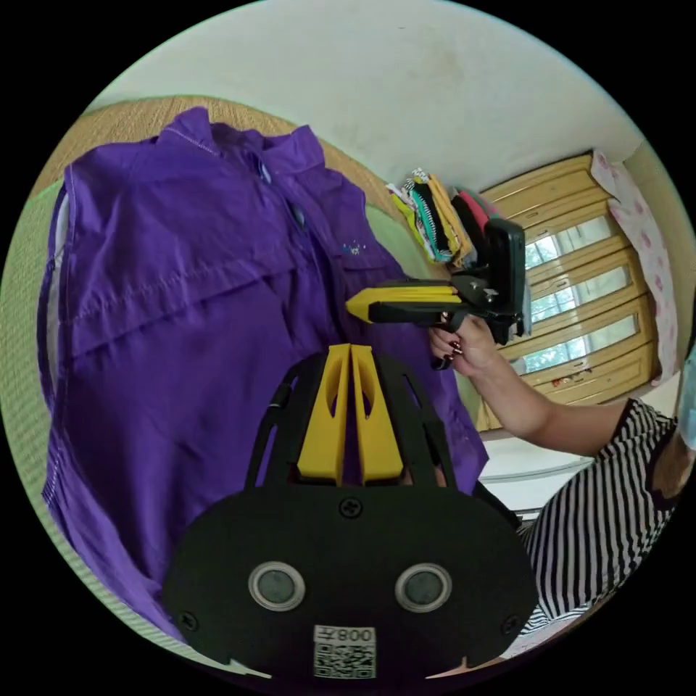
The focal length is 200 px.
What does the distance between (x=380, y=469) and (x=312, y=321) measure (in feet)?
0.652

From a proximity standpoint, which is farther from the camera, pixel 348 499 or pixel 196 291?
pixel 196 291

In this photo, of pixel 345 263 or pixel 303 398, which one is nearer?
pixel 303 398

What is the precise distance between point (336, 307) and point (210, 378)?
0.174 metres

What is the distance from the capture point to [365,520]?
44 mm

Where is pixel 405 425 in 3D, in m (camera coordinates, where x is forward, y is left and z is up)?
(0.078, -0.022, -0.028)

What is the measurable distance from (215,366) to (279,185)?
0.300 m

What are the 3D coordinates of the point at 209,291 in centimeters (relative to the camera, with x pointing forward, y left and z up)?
(15.8, 12.9, 6.0)

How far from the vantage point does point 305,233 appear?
0.264m

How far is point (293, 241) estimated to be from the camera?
246 mm

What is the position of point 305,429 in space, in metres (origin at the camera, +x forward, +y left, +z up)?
(0.077, 0.018, -0.029)

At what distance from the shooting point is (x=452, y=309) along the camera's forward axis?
17.3 centimetres

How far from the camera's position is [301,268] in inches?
9.41

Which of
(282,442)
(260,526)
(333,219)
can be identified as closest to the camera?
(260,526)

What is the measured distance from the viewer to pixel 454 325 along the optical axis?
182mm

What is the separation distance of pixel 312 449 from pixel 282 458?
11 millimetres

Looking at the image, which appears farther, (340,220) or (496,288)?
(340,220)

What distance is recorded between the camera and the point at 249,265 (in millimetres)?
192

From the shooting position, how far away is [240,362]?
0.165m

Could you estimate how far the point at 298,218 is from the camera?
0.265 meters

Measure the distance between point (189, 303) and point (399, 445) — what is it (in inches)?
7.48

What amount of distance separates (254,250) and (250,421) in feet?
0.597

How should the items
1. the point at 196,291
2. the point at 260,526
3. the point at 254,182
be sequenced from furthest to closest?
the point at 254,182 → the point at 196,291 → the point at 260,526
